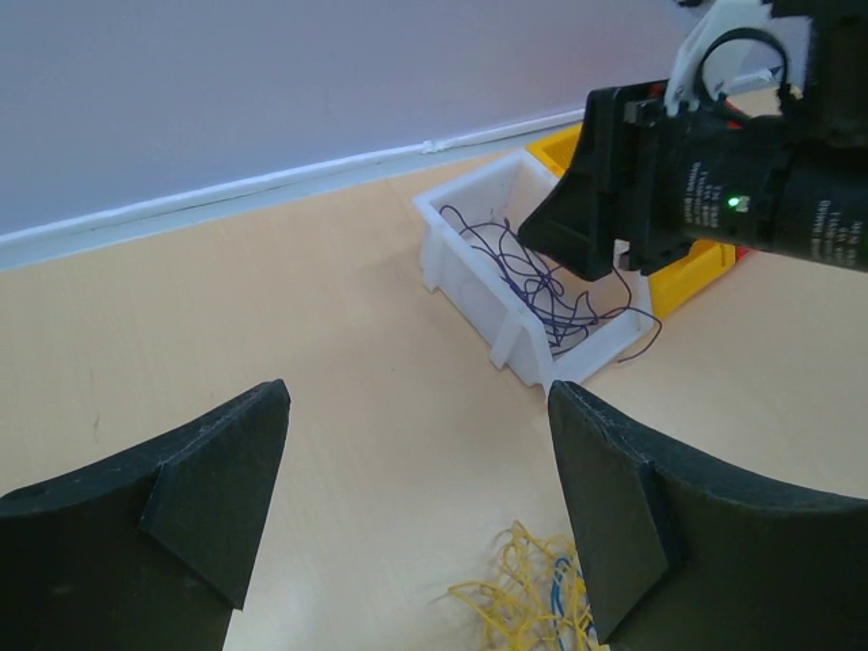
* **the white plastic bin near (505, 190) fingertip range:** 13.9 inches.
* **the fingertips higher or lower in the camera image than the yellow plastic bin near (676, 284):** Lower.
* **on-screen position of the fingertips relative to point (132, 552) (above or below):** Above.
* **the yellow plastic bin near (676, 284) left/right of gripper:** Right.
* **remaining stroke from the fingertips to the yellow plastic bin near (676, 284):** 8.9 inches.
